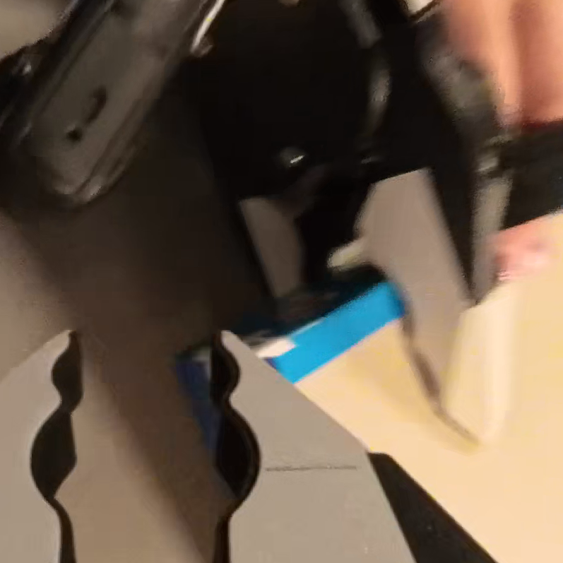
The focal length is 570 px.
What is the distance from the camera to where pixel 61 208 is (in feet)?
0.39

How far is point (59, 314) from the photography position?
0.19 m

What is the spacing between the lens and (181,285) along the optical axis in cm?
21.5

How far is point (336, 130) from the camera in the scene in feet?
0.54

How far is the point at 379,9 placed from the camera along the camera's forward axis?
0.15 metres
